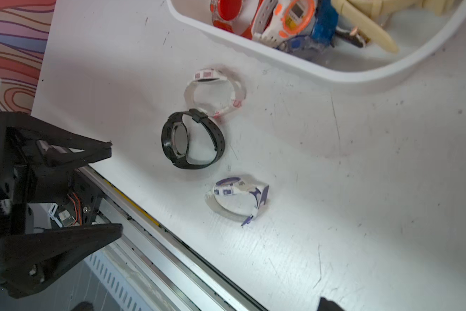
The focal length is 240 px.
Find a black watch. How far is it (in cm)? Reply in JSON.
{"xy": [176, 156], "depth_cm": 27.7}
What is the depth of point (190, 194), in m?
0.299
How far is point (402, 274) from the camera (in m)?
0.184
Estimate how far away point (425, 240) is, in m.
0.178
